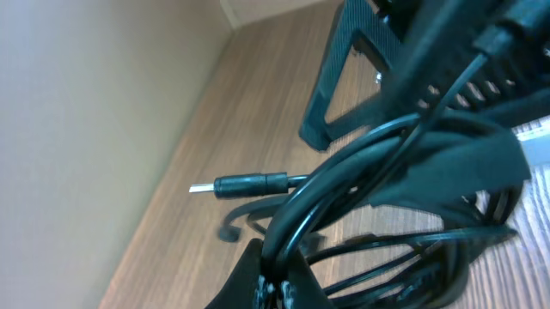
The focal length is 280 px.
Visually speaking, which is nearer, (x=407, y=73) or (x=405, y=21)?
(x=407, y=73)

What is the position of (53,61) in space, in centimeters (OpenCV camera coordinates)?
(-34.4, -14.6, 42.7)

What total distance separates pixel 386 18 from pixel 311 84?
413 mm

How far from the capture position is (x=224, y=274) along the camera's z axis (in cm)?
39.3

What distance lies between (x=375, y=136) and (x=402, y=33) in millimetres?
92

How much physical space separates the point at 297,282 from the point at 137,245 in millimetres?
513

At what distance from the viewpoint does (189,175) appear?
0.544 meters

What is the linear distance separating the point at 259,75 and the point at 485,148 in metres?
0.596

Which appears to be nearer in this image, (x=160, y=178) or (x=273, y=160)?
(x=273, y=160)

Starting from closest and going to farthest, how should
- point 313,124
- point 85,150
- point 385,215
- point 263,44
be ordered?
point 313,124 → point 385,215 → point 85,150 → point 263,44

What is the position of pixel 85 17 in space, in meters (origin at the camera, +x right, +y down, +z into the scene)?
(-0.325, -0.236, 0.472)

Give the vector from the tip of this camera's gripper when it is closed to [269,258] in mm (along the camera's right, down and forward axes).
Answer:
(-1, -3, -14)

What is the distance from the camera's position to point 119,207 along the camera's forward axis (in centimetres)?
50.9

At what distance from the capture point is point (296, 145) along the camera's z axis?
1.561ft

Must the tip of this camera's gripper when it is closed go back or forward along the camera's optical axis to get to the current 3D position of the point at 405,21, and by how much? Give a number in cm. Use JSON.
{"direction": "forward", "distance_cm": 5.0}

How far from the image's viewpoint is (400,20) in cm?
14.5

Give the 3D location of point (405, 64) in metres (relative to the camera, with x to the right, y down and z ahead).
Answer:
(0.038, -0.026, 0.081)

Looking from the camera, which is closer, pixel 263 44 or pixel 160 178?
pixel 160 178

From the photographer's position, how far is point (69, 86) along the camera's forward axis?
44.5cm

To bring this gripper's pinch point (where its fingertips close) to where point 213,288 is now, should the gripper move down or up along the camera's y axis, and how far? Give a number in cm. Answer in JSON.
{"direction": "down", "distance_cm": 15.3}

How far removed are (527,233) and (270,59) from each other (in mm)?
563

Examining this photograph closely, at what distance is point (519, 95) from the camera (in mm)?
90

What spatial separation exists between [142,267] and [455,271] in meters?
0.473

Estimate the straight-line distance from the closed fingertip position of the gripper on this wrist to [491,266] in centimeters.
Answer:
29.7

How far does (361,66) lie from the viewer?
0.524 meters

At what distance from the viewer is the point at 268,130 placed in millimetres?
525

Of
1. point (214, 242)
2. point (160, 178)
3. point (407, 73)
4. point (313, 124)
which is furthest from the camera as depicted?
point (160, 178)
